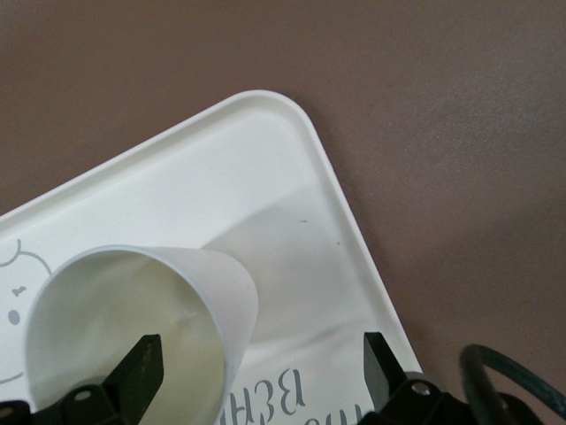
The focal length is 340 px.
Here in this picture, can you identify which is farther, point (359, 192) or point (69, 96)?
point (69, 96)

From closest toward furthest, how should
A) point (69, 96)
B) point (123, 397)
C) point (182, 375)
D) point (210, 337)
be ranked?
point (123, 397)
point (182, 375)
point (210, 337)
point (69, 96)

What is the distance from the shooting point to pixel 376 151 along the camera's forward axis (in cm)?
18.4

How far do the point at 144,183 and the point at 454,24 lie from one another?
191mm

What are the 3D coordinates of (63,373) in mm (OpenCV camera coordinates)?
(-85, 61, 129)

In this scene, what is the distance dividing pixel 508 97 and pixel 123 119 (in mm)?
215

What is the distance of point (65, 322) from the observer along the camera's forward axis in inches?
5.18

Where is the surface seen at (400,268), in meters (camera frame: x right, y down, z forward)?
(0.061, 0.029, 0.182)

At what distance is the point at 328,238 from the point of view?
185mm

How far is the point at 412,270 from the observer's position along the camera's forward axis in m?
0.18

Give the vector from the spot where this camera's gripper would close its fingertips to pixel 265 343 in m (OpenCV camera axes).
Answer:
(0.000, 0.013, 0.027)

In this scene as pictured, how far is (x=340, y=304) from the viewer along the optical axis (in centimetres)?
18.5

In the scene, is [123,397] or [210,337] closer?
[123,397]

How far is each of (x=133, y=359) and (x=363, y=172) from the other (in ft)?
0.45

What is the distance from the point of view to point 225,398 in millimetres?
120

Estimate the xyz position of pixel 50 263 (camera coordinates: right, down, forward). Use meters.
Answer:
(-0.147, 0.031, 0.213)

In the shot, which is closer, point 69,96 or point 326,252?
point 326,252

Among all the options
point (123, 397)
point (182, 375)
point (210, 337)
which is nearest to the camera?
point (123, 397)

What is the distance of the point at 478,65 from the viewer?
0.576 ft

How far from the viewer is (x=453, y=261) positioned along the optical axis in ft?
0.58

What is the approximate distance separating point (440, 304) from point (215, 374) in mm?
122

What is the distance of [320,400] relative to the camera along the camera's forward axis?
0.19 meters

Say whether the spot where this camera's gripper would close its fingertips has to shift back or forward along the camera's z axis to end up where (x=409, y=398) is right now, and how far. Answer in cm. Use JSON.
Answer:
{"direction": "back", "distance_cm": 6.4}

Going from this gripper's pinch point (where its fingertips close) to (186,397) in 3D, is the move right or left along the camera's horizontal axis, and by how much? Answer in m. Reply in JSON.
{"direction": "left", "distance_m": 0.034}

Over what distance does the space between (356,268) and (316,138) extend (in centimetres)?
7.2

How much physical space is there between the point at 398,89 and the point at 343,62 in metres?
0.03

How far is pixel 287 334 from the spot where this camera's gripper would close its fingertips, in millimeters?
29
